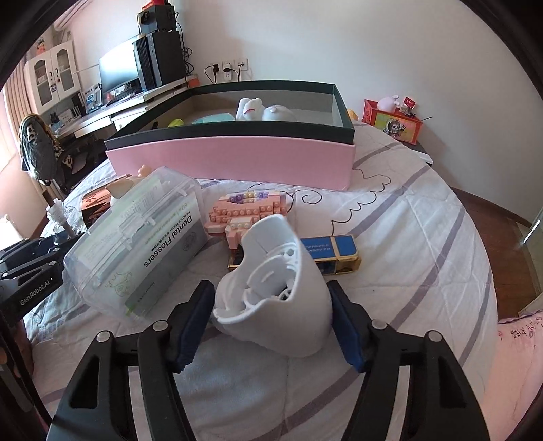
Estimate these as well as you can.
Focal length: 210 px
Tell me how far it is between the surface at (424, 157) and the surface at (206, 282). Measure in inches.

48.2 inches.

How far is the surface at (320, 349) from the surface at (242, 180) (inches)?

6.2 inches.

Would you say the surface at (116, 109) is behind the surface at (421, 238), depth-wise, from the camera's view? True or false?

True.

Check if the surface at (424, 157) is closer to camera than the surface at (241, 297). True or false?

False.

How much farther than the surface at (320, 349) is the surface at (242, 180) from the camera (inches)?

3.9 inches.

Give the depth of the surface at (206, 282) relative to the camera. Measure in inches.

4.0 inches.

